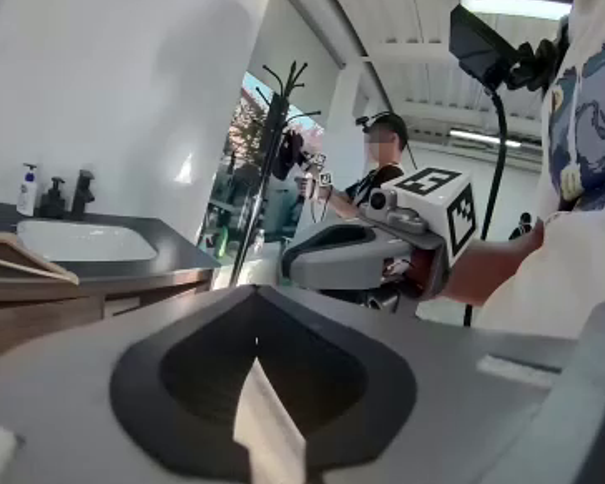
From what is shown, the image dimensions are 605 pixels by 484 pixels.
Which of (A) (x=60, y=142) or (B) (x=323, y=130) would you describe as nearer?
(A) (x=60, y=142)

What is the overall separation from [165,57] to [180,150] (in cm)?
43.3

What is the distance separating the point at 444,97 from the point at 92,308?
4031 mm

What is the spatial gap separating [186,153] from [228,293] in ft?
3.81

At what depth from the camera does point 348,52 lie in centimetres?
210.2

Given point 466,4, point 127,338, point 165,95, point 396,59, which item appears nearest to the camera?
point 127,338

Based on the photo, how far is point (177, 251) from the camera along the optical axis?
0.88 m

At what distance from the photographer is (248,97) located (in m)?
1.51

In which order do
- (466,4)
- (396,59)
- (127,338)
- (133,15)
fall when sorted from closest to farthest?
(127,338)
(133,15)
(466,4)
(396,59)

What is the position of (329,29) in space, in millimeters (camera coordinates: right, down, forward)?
(331, -1860, 1737)

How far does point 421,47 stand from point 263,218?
7.709 ft

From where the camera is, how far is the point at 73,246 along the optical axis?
1.882 feet

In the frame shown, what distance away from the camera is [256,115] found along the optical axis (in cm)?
166.3

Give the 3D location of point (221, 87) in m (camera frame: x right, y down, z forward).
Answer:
(-0.394, -0.766, 1.046)

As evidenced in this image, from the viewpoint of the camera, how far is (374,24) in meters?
1.81

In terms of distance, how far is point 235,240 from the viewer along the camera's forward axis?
1.94m

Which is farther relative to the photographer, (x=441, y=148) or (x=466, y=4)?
(x=441, y=148)

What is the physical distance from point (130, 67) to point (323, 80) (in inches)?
77.61

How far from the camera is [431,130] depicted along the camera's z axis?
146.14 inches

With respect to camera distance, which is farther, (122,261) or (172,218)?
(172,218)

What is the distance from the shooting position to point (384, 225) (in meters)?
0.24

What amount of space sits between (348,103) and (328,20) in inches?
36.14

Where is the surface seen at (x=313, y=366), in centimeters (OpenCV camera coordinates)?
(0.4, 4.3, 8.9)
